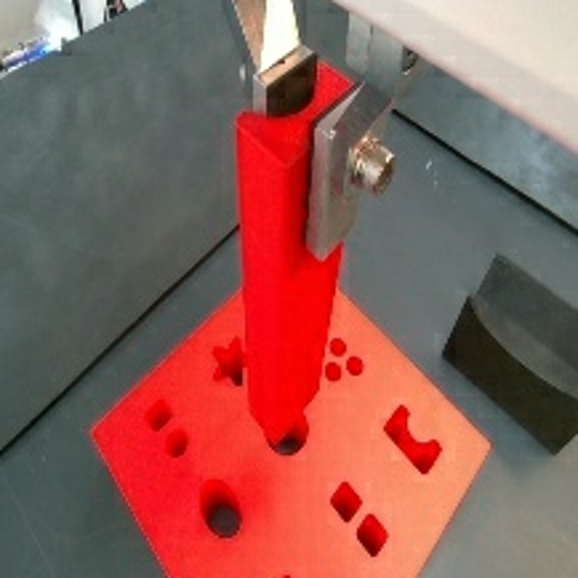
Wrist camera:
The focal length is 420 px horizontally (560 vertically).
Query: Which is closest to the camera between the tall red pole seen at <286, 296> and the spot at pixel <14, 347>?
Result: The tall red pole seen at <286, 296>
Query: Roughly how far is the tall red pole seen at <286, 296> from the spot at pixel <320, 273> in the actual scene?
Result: 0.8 inches
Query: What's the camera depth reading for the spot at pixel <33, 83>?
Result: 13.1 inches
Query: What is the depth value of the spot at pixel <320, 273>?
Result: 6.7 inches
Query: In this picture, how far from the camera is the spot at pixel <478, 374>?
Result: 15.9 inches
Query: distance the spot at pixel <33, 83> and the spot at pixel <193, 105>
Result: 5.6 inches
